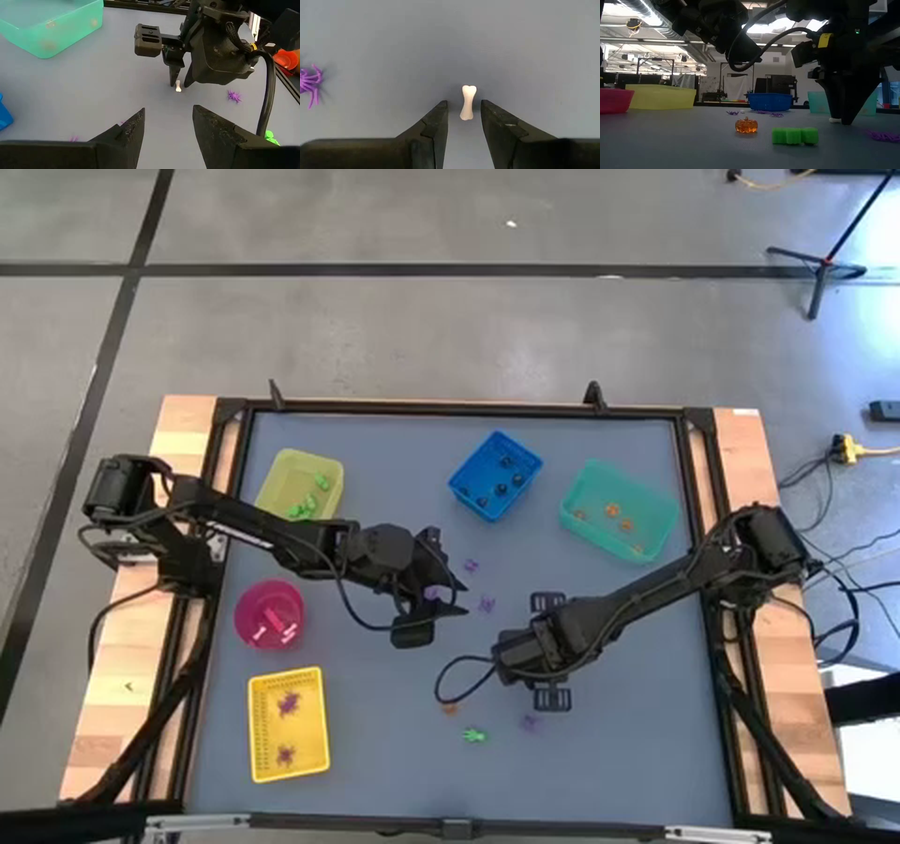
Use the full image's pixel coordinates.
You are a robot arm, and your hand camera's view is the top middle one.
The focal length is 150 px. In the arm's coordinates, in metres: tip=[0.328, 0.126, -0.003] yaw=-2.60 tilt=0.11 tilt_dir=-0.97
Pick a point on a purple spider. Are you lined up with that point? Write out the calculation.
Purple spider: pixel (309, 84)
Where the gripper would land: (464, 110)
Offset right in the picture ≈ -0.103 m
Offset up in the picture ≈ 0.020 m
Picture right, in the arm's axes = (cos(yaw), sin(yaw)) = (cos(-2.60), sin(-2.60)) = (-0.857, -0.516)
Picture up, in the arm's axes = (-sin(yaw), cos(yaw)) = (0.516, -0.857)
Move = offset right × picture right + offset up × picture up = -0.103 × (-0.857, -0.516) + 0.020 × (0.516, -0.857) = (0.099, 0.036) m
Goal = tip + move = (0.328, 0.126) + (0.099, 0.036) = (0.427, 0.162) m
Length of the move = √(0.099² + 0.036²) = 0.105 m
Lined up (within 0.02 m)? 0.105 ≥ 0.02, so no
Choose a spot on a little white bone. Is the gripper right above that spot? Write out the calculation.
Little white bone: pixel (467, 102)
Where the gripper would land: (464, 110)
Offset right in the picture ≈ 0.002 m
Offset up in the picture ≈ 0.007 m
Picture right, in the arm's axes = (cos(yaw), sin(yaw)) = (cos(-2.60), sin(-2.60)) = (-0.857, -0.516)
Picture up, in the arm's axes = (-sin(yaw), cos(yaw)) = (0.516, -0.857)
Move = offset right × picture right + offset up × picture up = 0.002 × (-0.857, -0.516) + 0.007 × (0.516, -0.857) = (0.002, -0.007) m
Goal = tip + move = (0.328, 0.126) + (0.002, -0.007) = (0.330, 0.119) m
Length of the move = √(0.002² + (-0.007)²) = 0.007 m
Lined up (within 0.02 m)? 0.007 < 0.02, so yes
